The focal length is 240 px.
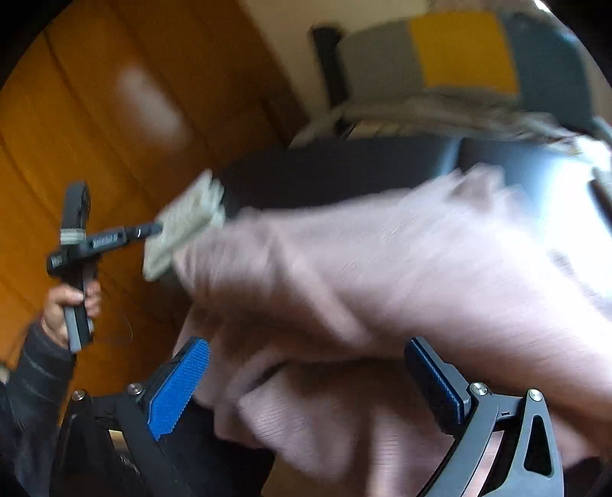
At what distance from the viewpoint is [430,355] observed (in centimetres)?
8.2

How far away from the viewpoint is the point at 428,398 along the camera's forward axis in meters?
0.074

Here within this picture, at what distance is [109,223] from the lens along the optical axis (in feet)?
2.568

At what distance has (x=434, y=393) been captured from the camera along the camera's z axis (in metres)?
0.070

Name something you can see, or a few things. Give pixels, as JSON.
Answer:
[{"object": "wooden wall", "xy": [96, 115]}]

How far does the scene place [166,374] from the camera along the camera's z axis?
0.230 ft

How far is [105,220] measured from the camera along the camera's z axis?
0.766m

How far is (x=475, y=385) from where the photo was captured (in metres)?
0.058

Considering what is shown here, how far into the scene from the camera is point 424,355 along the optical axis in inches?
3.29
